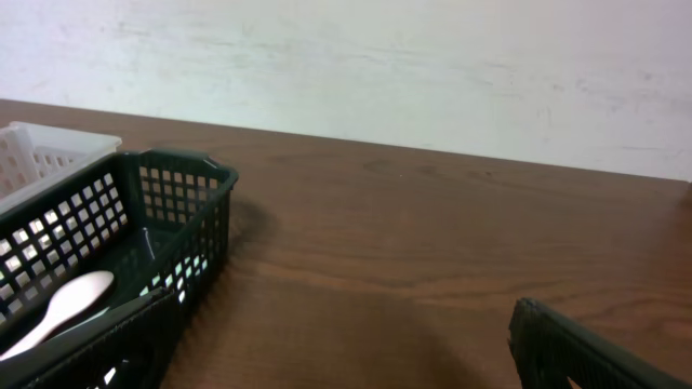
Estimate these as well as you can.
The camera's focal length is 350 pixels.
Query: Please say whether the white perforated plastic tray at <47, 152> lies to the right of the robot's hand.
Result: No.
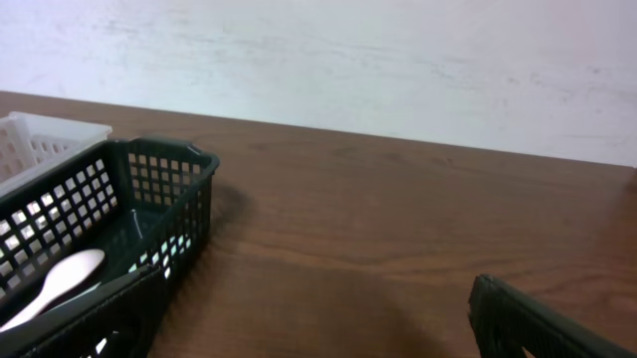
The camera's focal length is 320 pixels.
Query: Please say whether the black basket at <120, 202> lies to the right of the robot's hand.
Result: No.
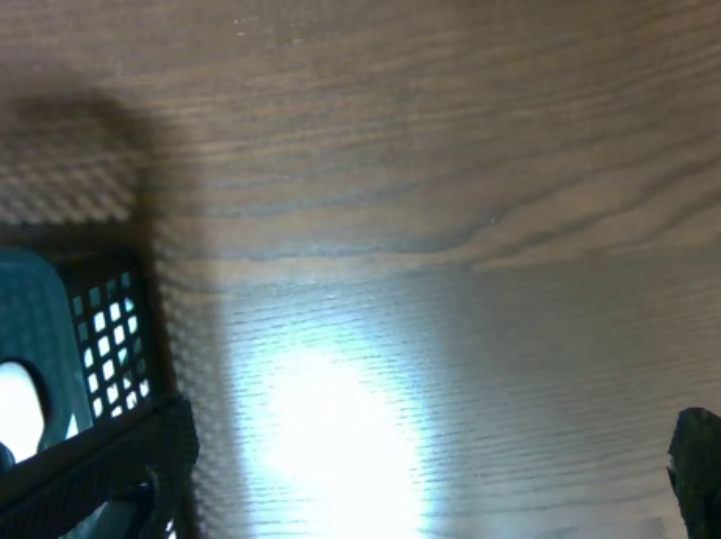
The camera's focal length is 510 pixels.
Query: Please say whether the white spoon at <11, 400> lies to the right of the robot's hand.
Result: No.
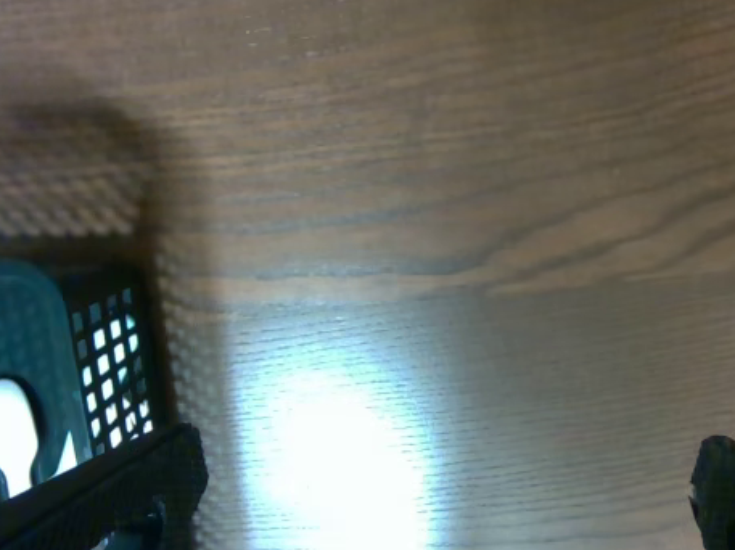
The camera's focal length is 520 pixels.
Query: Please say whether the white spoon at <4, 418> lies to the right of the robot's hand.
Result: No.
